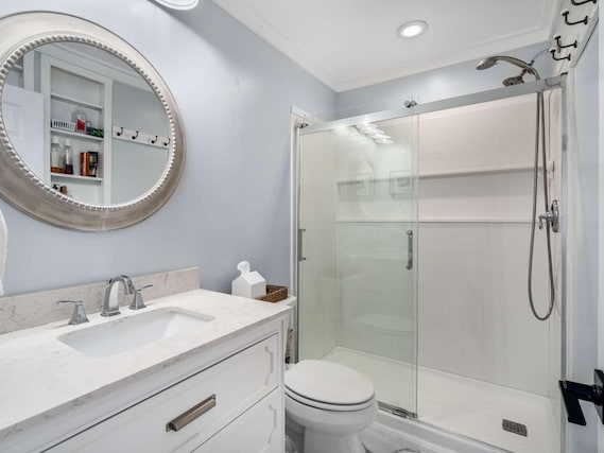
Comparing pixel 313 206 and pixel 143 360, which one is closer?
pixel 143 360

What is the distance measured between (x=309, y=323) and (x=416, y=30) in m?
2.14

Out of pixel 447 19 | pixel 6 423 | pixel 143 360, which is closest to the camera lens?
pixel 6 423

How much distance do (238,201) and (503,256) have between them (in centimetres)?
187

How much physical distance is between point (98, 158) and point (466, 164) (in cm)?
233

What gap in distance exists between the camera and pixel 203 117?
1.51m

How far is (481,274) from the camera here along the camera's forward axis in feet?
7.44

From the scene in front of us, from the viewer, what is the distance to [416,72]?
2.41m

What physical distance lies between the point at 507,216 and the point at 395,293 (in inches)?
37.5

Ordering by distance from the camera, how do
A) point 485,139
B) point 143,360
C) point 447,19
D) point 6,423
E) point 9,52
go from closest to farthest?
point 6,423
point 143,360
point 9,52
point 447,19
point 485,139

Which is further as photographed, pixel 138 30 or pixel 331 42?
pixel 331 42

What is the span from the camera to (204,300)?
4.12ft

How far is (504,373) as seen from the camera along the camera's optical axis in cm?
219

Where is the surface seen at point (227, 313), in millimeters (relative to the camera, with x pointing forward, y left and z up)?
(1068, 266, -309)

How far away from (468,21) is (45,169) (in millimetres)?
2345

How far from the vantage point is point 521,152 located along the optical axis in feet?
7.01

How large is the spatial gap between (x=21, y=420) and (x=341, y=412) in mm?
1163

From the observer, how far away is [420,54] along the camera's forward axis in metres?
2.26

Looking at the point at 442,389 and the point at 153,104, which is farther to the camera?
the point at 442,389

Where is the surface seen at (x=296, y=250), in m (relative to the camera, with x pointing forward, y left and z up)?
(2.24, 0.04, -0.18)

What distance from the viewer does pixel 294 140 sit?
2.20m

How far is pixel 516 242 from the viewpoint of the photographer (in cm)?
216

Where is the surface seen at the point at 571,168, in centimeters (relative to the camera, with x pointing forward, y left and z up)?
(129, -110, 24)
